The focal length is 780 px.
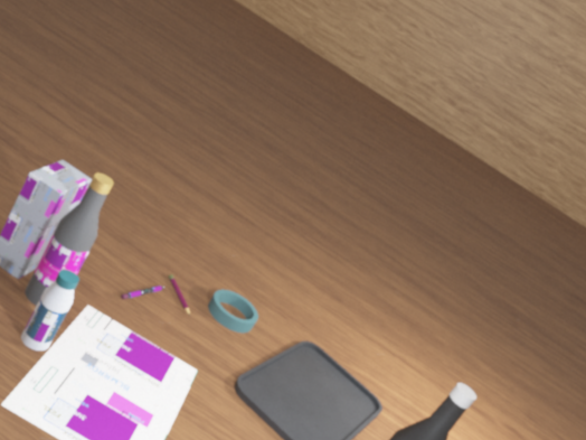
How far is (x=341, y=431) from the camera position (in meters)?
1.352

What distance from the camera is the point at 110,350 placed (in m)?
1.196

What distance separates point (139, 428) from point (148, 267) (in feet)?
1.428

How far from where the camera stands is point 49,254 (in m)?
1.163

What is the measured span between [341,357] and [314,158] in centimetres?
118.7

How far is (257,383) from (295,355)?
16.4 centimetres

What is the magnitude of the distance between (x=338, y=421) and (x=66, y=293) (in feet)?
1.822

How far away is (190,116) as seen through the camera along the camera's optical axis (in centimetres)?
232.9

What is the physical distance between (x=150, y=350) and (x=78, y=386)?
178 millimetres

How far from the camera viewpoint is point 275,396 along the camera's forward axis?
1.331 meters

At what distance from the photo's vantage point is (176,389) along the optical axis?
1207 millimetres

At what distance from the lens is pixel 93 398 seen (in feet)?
3.573

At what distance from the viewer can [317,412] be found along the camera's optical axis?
4.462ft

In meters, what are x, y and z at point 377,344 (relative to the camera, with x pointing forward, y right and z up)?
(1.721, 0.187, -0.274)

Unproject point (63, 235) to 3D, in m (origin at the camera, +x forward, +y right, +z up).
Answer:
(1.146, -0.343, -0.023)

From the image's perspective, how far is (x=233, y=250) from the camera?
1.726 m

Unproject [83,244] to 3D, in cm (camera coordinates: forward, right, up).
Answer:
(115.5, -31.5, -3.7)
